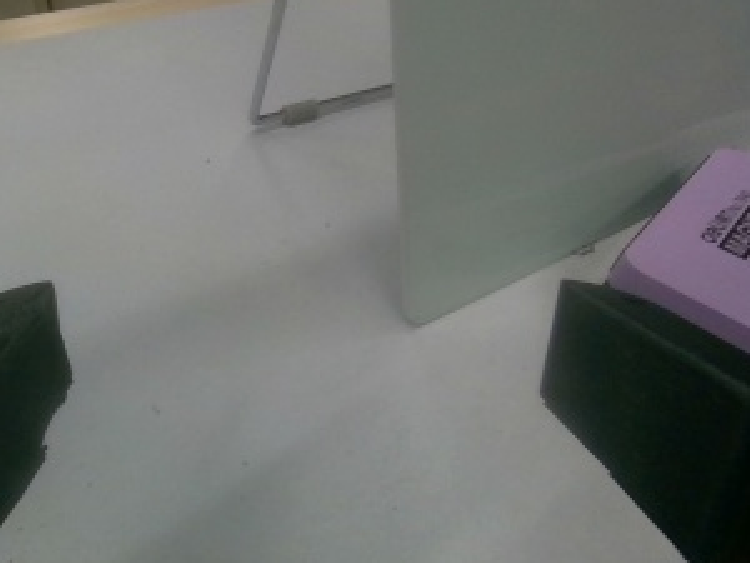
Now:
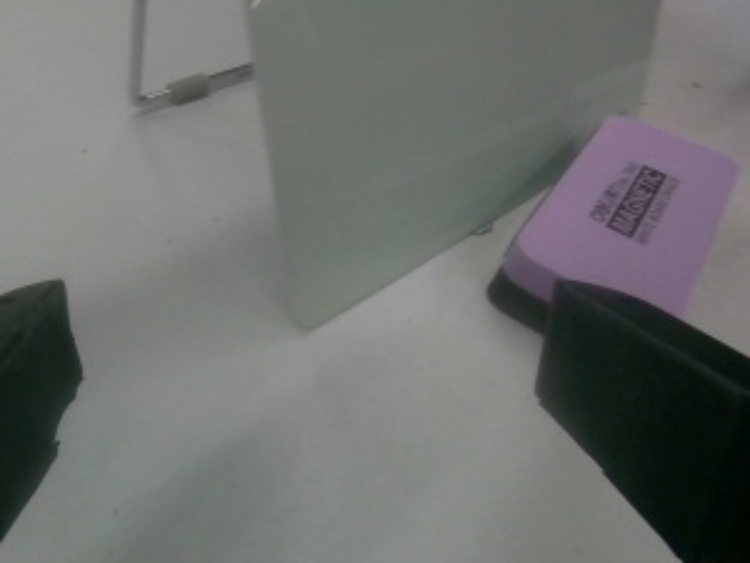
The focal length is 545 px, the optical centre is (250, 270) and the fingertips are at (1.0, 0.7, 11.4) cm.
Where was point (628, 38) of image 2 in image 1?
[741, 75]
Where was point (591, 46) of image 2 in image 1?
[701, 80]
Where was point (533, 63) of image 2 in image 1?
[643, 93]
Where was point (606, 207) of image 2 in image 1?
[717, 230]
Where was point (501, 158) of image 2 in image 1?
[606, 182]
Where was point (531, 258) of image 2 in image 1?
[641, 272]
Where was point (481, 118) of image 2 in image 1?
[590, 142]
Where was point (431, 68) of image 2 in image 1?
[548, 91]
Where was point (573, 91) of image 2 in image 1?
[681, 123]
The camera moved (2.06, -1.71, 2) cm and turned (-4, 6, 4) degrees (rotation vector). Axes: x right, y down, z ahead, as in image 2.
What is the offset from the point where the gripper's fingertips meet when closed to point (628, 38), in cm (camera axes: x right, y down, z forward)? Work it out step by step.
In image 1: (741, 75)
Lens distortion: small
Corrected for the turn = (741, 75) rotated by (4, -6, -4) degrees = (643, 19)
Parallax in y = 19 − 38 = -19 px
Pixels from centre = 19 − 270 = -251 px
Depth = (focal length × move down − pixels from centre × move ahead) ÷ parallax = (545 × (-1.71) − (-251) × 2) ÷ (-19) = (-931.95 − (-502)) ÷ (-19) = -429.95 ÷ (-19) = 22.6 cm
Right of the camera ≈ 15.9 cm
Down from the camera ≈ -9.7 cm
From the fingertips = (right, down, depth) − fingertips = (15.9, -9.7, 22.6) − (1.0, 0.7, 11.4) = (14.9, -10.4, 11.2) cm
Between the fingers? no
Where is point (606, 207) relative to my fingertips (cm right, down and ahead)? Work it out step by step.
In image 1: (717, 230)
Lens distortion: small
Corrected for the turn = (717, 230) rotated by (4, -6, -4) degrees = (625, 168)
Parallax in y = 168 − 207 = -39 px
Pixels from centre = 168 − 270 = -102 px
Depth = (focal length × move down − pixels from centre × move ahead) ÷ parallax = (545 × (-1.71) − (-102) × 2) ÷ (-39) = (-931.95 − (-204)) ÷ (-39) = -727.95 ÷ (-39) = 18.7 cm
Right of the camera = (x − centre x) × depth ÷ focal length = (606 − 250) × 18.7 ÷ 545 = 12.2 cm
Down from the camera = (y − centre y) × depth ÷ focal length = (207 − 270) × 18.7 ÷ 545 = -2.2 cm
From the fingertips = (right, down, depth) − fingertips = (12.2, -2.2, 18.7) − (1.0, 0.7, 11.4) = (11.2, -2.9, 7.3) cm
Between the fingers? no
